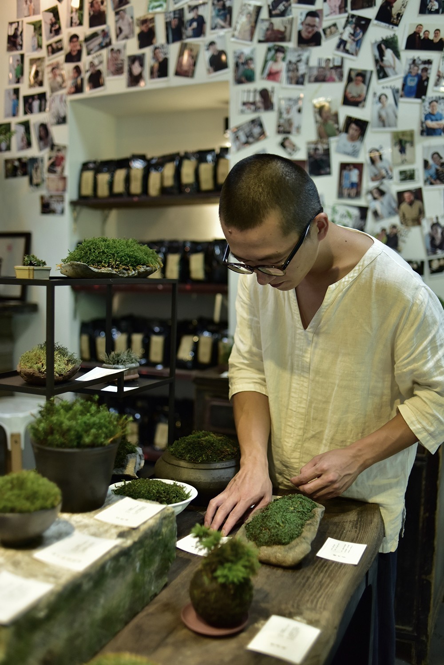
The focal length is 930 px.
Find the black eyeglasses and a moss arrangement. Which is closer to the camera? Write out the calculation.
Black eyeglasses: at (268, 268), depth: about 152.0 cm
Moss arrangement: at (77, 423), depth: about 130.8 cm
Comparison: 130.8 < 152.0
Closer: moss arrangement
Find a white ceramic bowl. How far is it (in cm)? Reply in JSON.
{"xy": [170, 482], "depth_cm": 155.3}
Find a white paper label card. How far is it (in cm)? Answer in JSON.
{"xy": [75, 551], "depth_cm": 120.0}
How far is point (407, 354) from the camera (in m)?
1.587
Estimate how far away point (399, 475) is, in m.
1.706
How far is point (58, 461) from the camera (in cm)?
129.1
